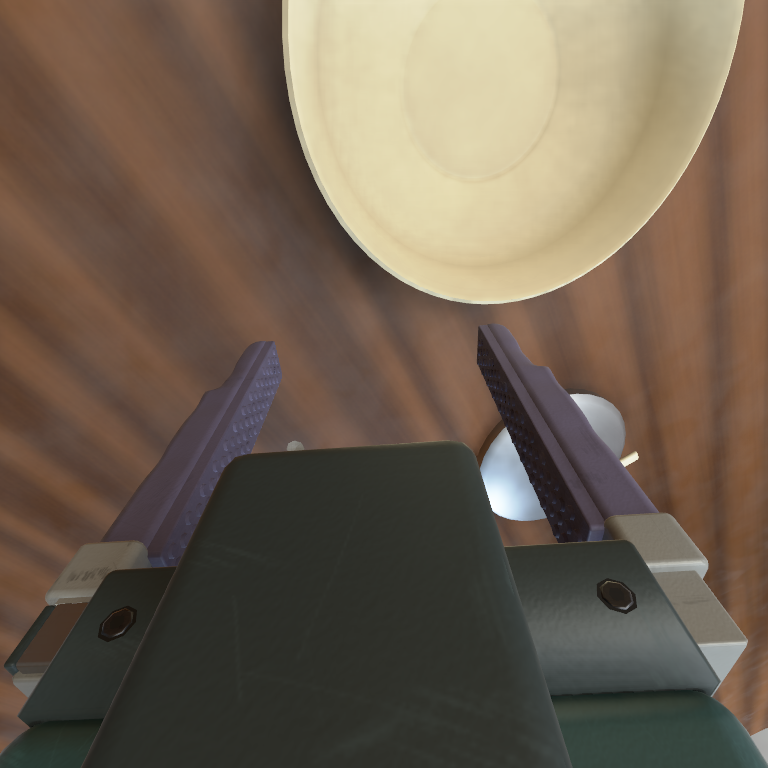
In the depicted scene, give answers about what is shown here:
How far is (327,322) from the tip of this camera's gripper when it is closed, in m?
0.08

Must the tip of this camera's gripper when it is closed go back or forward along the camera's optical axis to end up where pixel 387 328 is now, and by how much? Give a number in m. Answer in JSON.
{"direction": "forward", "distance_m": 0.078}

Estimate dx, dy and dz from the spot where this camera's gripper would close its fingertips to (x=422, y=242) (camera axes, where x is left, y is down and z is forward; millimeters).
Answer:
(-22, -57, 37)

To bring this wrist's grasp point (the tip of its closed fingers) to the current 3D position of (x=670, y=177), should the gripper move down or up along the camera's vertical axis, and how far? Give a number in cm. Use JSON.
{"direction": "up", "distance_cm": 8.1}

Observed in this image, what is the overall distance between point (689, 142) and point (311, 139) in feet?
0.54

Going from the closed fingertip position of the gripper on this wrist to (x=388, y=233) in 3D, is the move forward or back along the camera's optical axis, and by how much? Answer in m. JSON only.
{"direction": "forward", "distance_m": 0.025}

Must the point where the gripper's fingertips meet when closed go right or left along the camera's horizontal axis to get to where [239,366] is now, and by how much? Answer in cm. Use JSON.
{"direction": "left", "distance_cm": 4.9}

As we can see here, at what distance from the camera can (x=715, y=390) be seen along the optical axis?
1.091 feet

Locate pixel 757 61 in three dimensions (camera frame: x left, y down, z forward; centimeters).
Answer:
(-19.8, -17.1, 21.8)

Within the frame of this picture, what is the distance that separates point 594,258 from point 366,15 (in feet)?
0.47

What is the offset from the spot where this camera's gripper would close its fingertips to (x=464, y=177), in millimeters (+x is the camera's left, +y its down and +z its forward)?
(-43, -91, 40)

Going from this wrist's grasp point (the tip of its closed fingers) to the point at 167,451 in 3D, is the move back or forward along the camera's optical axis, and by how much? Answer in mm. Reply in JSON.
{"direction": "back", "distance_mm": 62}

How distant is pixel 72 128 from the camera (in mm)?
173

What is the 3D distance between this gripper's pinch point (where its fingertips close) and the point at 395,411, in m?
0.11

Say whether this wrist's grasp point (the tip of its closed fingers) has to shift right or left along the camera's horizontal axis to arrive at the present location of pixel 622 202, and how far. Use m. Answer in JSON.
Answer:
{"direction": "right", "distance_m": 0.119}

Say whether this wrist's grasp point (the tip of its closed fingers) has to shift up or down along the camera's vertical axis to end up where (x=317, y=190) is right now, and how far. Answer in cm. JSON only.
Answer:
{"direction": "up", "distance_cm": 8.2}

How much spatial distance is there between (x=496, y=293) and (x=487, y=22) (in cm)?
11.6

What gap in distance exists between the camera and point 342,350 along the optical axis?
24.7cm

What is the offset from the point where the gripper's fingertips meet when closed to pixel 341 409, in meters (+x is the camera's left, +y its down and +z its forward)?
(0.025, 0.030, 0.098)

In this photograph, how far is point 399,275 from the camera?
180mm
